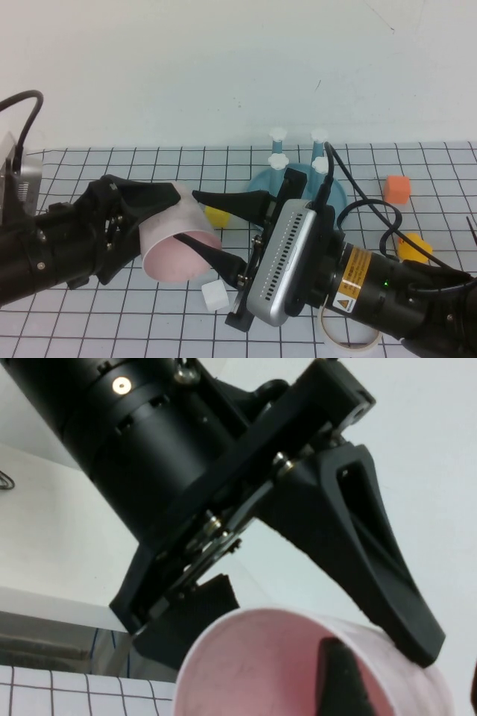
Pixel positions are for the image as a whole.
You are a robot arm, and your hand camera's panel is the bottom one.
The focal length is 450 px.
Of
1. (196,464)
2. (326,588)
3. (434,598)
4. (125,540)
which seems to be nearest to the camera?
(196,464)

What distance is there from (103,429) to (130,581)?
54mm

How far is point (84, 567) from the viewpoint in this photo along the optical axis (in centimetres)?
67.7

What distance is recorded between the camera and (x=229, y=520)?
0.477ft

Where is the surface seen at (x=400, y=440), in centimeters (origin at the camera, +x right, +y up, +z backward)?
(20.8, 12.8, -56.6)

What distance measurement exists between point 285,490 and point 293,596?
0.568 m

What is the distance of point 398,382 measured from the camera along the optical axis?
1.898ft

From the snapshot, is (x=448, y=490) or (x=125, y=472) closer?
(x=125, y=472)

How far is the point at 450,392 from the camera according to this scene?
520 millimetres

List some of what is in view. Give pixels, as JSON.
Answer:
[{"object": "cup", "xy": [253, 671]}]

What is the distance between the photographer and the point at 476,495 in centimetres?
48.8

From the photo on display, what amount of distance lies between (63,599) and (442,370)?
1.788 feet

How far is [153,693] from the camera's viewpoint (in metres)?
0.552

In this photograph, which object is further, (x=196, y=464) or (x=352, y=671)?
(x=196, y=464)

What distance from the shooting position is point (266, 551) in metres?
0.757

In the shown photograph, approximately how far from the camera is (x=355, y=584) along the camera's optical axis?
0.440ft

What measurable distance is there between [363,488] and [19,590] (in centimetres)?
52.8

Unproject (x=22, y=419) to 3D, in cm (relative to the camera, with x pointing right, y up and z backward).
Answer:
(-43.1, 25.3, -93.2)
